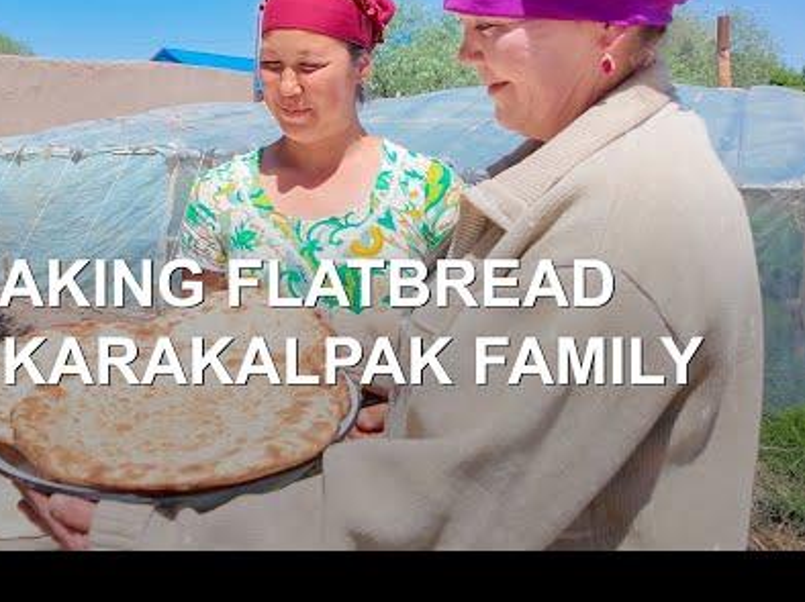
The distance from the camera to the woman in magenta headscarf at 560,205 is 1.3 metres.
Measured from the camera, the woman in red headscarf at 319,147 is 2.2 metres away.
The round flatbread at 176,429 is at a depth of 1.6 metres.
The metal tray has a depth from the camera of 1.4 metres.
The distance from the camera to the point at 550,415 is 1.2 metres.
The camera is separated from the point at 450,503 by 1.3 metres.
